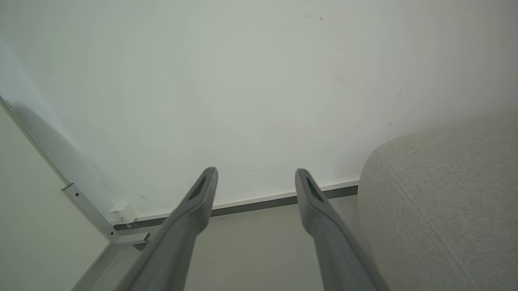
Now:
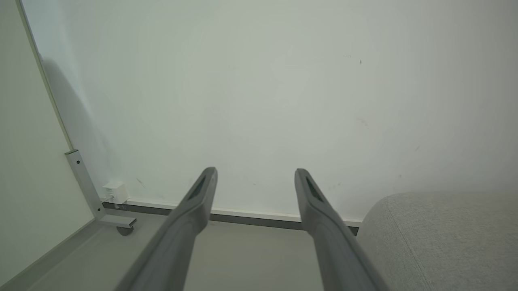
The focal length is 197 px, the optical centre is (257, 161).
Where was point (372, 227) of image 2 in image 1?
[368, 180]
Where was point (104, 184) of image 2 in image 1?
[110, 208]
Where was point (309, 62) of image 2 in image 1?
[269, 32]
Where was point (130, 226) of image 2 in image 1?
[145, 241]
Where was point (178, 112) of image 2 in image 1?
[156, 120]
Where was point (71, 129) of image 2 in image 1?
[61, 165]
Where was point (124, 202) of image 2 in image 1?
[135, 220]
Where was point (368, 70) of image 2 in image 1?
[330, 24]
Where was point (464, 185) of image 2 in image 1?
[455, 117]
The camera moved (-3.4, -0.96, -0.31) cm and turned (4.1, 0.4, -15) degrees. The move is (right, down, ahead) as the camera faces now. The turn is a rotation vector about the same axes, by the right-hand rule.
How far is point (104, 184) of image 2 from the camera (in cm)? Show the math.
Match in image 1: (110, 208)
Lens distortion: small
Corrected for the turn = (110, 208) rotated by (-4.1, -0.4, 15) degrees = (97, 182)
Parallax in x = 97 - 104 = -7 px, too small to triangulate
Depth by eye ≈ 98.4 cm
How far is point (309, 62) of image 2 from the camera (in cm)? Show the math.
Match in image 1: (269, 32)
Lens distortion: small
Corrected for the turn = (269, 32) rotated by (-4.1, -0.4, 15) degrees = (297, 58)
Parallax in x = 297 - 309 = -12 px
Pixels from centre = 297 - 257 = 40 px
Depth = (focal length · move right - pixels from centre · move ahead) / parallax = (197 · (-3.4) - 40 · (-0.31)) / (-12) = (-669.8 - (-12.4)) / (-12) = -657.4 / (-12) = 54.8 cm
